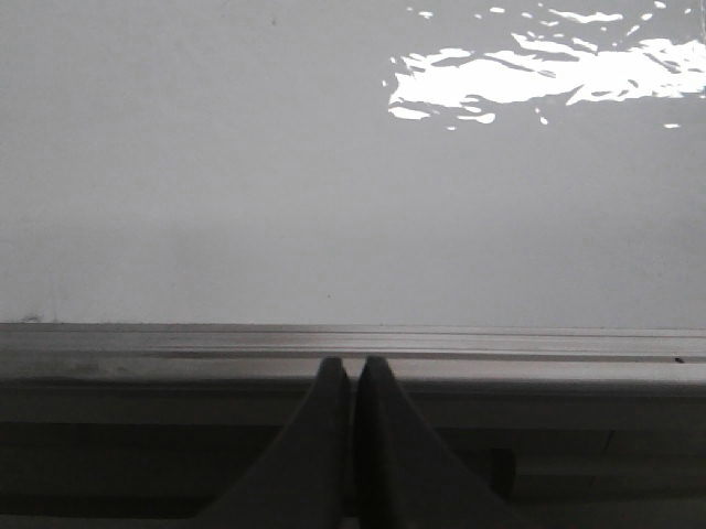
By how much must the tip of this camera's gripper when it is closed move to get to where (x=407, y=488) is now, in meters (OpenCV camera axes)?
(0.007, -0.002, -0.047)

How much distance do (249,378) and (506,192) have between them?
4.27 inches

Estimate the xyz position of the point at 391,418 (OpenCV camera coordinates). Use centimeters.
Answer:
(0.6, 2.8, 8.7)

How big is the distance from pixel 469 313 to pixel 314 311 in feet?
0.175

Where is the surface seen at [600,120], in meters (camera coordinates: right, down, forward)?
(0.088, -0.044, 0.196)

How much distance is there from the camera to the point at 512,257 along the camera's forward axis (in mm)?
189

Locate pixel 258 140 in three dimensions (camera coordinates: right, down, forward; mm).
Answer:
(-35, -37, 199)

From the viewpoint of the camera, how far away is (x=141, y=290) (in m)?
0.192

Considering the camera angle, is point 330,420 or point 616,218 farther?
point 616,218

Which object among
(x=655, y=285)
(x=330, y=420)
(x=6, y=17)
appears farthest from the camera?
(x=6, y=17)

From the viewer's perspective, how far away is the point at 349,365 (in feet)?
0.350

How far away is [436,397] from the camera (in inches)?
6.96

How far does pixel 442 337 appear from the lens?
18.4 centimetres

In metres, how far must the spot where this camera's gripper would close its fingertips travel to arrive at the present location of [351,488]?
0.025

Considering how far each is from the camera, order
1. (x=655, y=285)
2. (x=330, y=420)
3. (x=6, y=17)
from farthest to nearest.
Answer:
1. (x=6, y=17)
2. (x=655, y=285)
3. (x=330, y=420)

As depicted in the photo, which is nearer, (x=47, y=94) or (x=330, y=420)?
(x=330, y=420)

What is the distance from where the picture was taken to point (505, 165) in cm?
19.5

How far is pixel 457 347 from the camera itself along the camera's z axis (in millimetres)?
180

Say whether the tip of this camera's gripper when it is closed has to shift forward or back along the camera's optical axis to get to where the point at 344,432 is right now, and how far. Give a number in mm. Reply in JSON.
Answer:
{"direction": "back", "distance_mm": 27}

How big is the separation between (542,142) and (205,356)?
0.138 m

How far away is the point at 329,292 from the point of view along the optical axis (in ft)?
0.622

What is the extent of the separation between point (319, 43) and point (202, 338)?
0.116 m

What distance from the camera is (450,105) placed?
0.199m

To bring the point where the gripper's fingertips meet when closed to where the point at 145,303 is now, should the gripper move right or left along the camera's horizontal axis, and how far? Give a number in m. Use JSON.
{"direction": "left", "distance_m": 0.072}

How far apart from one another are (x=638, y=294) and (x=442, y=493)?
0.480 ft
